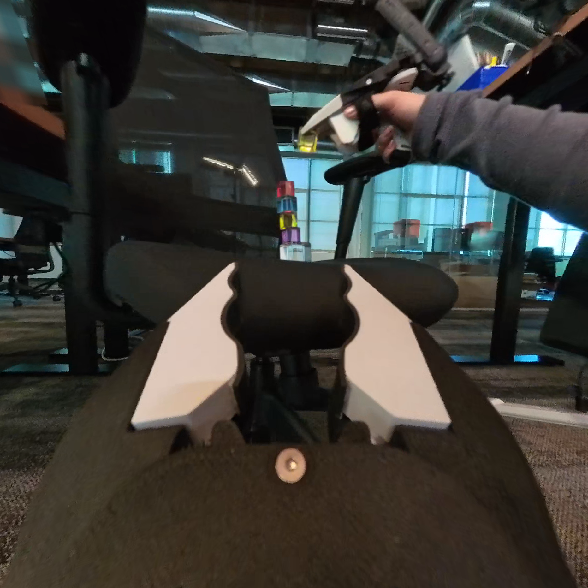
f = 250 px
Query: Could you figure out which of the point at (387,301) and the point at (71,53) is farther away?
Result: The point at (71,53)
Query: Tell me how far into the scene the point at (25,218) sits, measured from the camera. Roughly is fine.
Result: 255cm
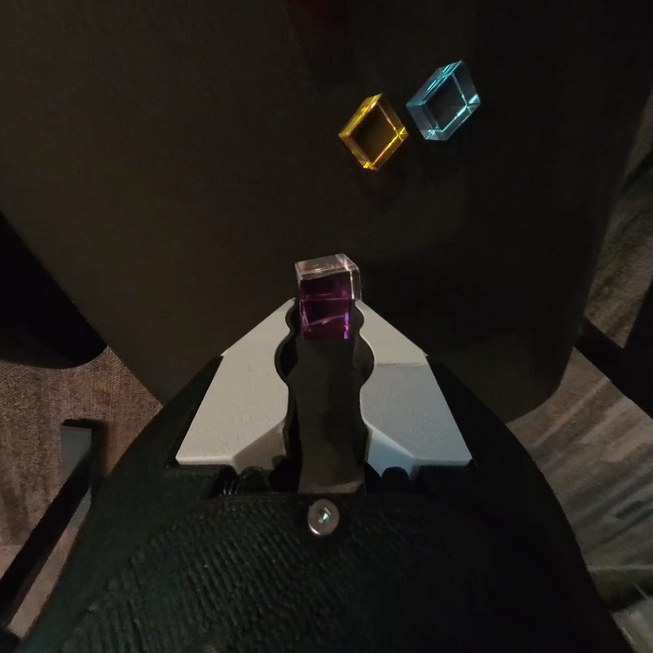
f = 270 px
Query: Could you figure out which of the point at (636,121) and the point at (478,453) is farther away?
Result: The point at (636,121)
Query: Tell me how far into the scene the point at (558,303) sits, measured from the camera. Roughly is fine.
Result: 27cm
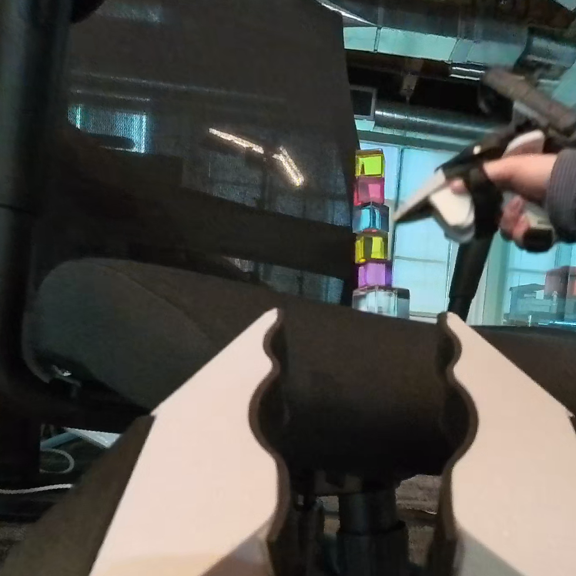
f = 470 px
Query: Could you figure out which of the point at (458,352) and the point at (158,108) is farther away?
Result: The point at (158,108)
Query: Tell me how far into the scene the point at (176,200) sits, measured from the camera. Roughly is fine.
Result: 64cm
